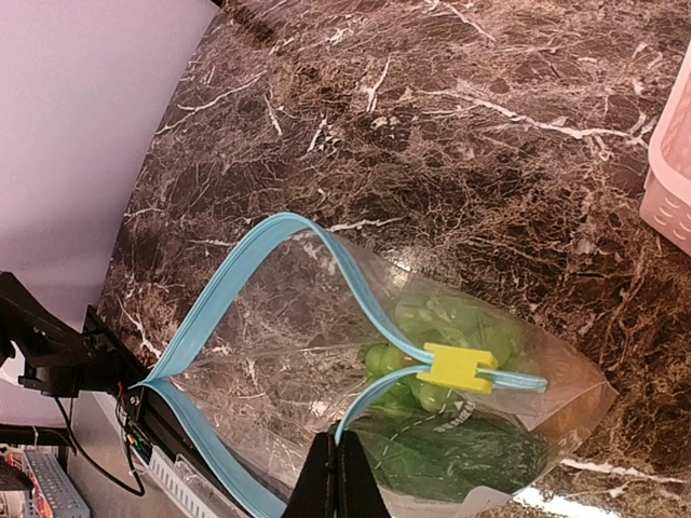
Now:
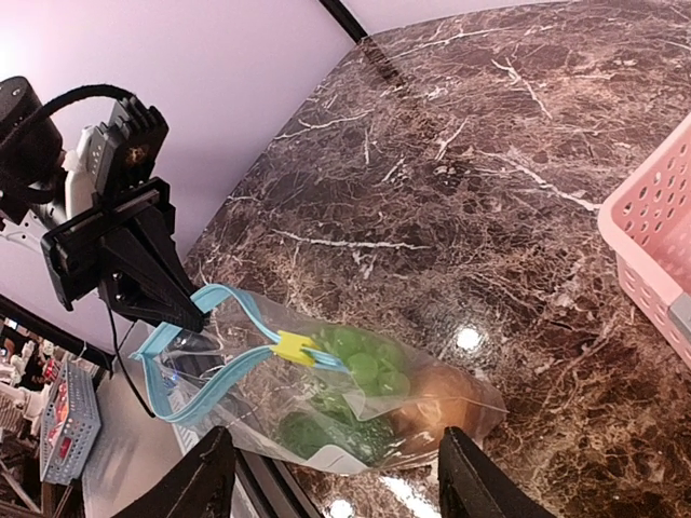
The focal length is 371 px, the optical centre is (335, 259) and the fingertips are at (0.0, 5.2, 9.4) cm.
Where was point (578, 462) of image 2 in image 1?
[649, 410]
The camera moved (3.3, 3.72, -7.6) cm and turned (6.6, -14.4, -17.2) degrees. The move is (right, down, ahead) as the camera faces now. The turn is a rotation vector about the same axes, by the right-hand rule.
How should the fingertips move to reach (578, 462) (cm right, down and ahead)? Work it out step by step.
Same point in image 1: (649, 410)
Lens distortion: too large to triangulate
Depth ≈ 16.6 cm
Right of the camera ≈ 14.6 cm
Down from the camera ≈ 12.2 cm
From the fingertips = (right, down, depth) - fingertips = (14.6, 12.2, 16.6) - (0.0, 5.2, 9.4) = (14.6, 7.0, 7.2) cm
Between the fingers? no
